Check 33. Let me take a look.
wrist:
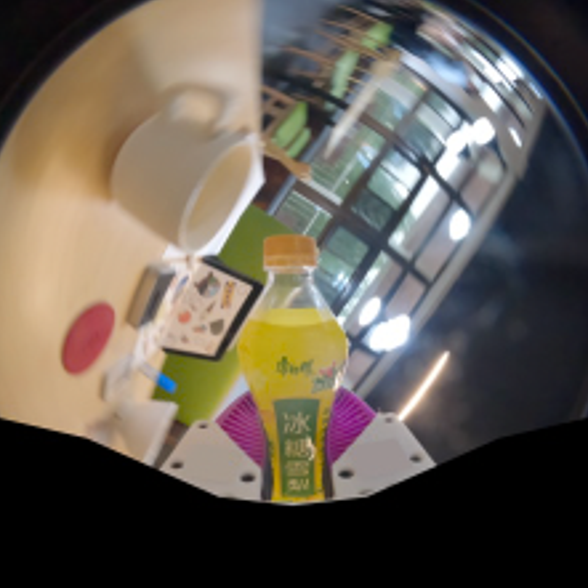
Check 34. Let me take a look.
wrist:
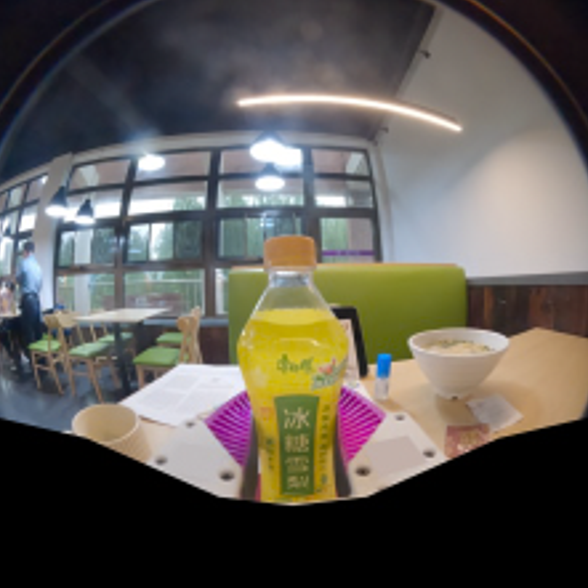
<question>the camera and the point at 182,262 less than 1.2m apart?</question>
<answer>no</answer>
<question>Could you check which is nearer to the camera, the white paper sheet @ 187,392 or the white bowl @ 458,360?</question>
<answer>white bowl</answer>
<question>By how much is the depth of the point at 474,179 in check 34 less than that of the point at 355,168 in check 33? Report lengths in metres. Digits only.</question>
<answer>1.67</answer>
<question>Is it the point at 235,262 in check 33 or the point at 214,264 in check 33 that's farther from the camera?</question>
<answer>point at 235,262 in check 33</answer>
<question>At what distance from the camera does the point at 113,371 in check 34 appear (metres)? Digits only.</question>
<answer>1.97</answer>
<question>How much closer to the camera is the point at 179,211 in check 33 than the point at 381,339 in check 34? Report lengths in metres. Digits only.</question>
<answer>0.99</answer>
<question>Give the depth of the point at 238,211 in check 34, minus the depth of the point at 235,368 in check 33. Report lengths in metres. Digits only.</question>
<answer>1.69</answer>
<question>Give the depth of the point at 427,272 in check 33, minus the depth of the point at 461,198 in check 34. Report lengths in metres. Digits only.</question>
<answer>1.83</answer>
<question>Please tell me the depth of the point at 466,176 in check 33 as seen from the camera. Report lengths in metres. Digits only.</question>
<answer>2.45</answer>
